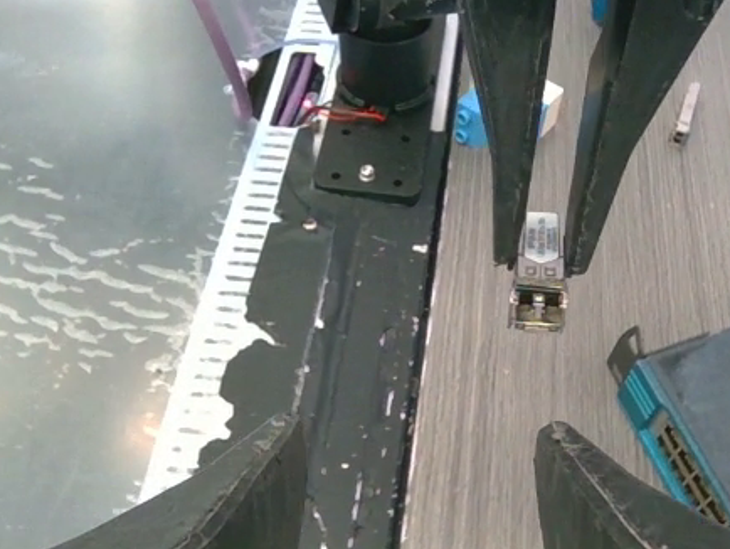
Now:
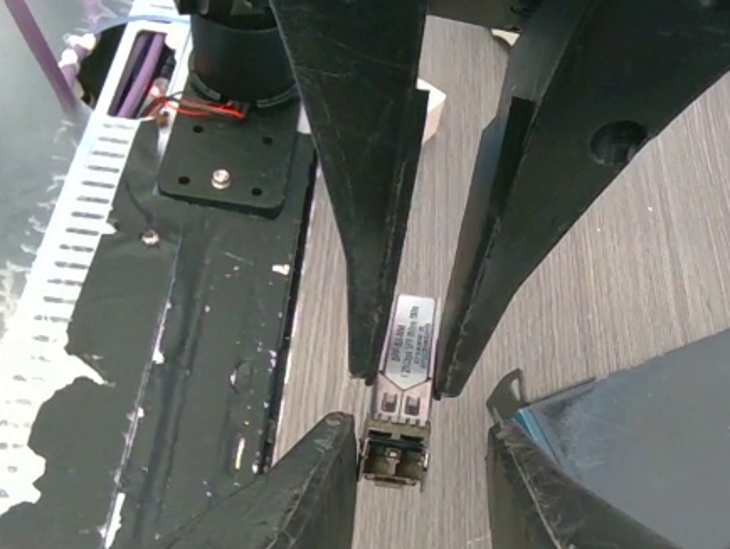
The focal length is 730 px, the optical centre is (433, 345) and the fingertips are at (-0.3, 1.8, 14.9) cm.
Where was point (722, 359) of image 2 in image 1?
out of view
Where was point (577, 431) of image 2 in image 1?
[692, 380]
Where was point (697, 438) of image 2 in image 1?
out of view
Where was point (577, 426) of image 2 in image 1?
[692, 376]
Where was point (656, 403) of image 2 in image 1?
out of view
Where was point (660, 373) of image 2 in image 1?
out of view
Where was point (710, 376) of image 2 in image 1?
out of view
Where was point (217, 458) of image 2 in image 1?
[371, 407]
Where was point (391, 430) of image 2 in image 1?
[535, 283]
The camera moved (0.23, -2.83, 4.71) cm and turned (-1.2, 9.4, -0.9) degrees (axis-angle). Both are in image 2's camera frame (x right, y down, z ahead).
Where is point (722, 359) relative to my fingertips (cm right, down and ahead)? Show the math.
Match in image 1: out of view, so can't triangulate
Depth ≈ 37.2 cm
Right of the camera = (x − centre x) × depth ÷ focal length = (722 − 433) × 37.2 ÷ 730 = 14.7 cm
Down from the camera = (y − centre y) × depth ÷ focal length = (359 − 345) × 37.2 ÷ 730 = 0.7 cm
From the fingertips = (right, down, depth) − fingertips = (14.7, 0.7, 37.2) − (-0.3, 1.8, 14.9) = (15.0, -1.1, 22.3) cm
Would closing now pinch that exact spot? no
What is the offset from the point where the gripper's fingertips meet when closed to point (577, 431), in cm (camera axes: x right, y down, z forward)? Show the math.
Match in image 1: (692, 380)
Lens distortion: small
With the camera's turn undone = (692, 380) rotated by (1.2, -9.4, 0.9) degrees = (563, 366)
Shift in y = 366 − 431 = -65 px
Pixels from centre = 366 − 345 = 21 px
Depth = (focal length × move down − pixels from centre × move ahead) ÷ shift = (730 × (-2.83) − 21 × 4.71) ÷ (-65) = (-2065.9 − 98.91) ÷ (-65) = -2164.81 ÷ (-65) = 33.3 cm
Right of the camera = (x − centre x) × depth ÷ focal length = (577 − 433) × 33.3 ÷ 730 = 6.6 cm
Down from the camera = (y − centre y) × depth ÷ focal length = (431 − 345) × 33.3 ÷ 730 = 3.9 cm
From the fingertips = (right, down, depth) − fingertips = (6.6, 3.9, 33.3) − (-0.3, 1.8, 14.9) = (6.9, 2.1, 18.4) cm
Would closing now pinch that exact spot? no
